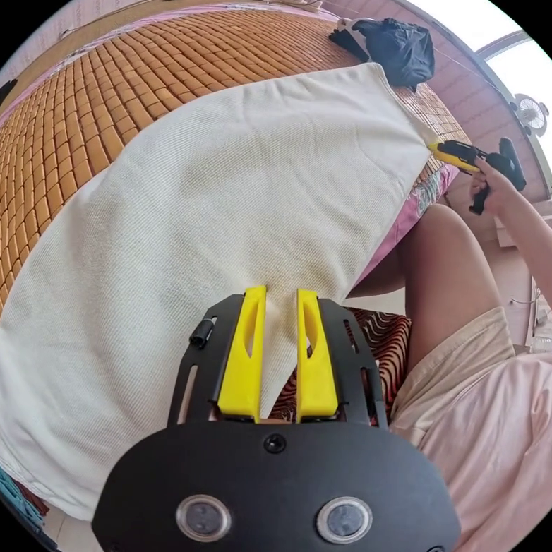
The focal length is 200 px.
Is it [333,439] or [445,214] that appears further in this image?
[445,214]

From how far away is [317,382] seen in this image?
66mm

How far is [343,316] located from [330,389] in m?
0.04

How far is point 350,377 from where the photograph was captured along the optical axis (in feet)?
0.22

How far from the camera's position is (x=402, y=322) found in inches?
10.20

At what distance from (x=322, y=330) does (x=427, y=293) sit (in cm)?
27.8

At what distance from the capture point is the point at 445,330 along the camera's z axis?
0.681 feet

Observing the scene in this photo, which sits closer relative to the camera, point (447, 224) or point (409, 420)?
point (409, 420)

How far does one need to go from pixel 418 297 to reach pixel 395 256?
124 millimetres

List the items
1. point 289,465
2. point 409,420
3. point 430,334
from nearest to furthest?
point 289,465, point 409,420, point 430,334

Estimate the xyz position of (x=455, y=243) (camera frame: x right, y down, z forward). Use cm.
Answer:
(30.6, -6.0, 25.3)

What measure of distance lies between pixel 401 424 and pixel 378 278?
0.32 meters

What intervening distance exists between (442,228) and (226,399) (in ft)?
1.34

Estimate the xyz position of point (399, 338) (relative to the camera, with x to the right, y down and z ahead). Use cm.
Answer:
(18.0, 8.9, 24.6)

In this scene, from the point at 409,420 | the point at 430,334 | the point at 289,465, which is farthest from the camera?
the point at 430,334

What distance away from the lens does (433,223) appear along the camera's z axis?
0.956 ft

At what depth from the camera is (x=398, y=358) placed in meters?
0.23

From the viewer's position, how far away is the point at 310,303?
4.26 inches

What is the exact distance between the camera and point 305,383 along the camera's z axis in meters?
0.07

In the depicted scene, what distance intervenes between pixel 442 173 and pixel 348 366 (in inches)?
21.22

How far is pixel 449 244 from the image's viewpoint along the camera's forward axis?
0.26 m

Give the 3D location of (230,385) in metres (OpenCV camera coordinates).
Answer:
(-0.017, 0.040, 0.065)

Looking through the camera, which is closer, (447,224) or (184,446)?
(184,446)
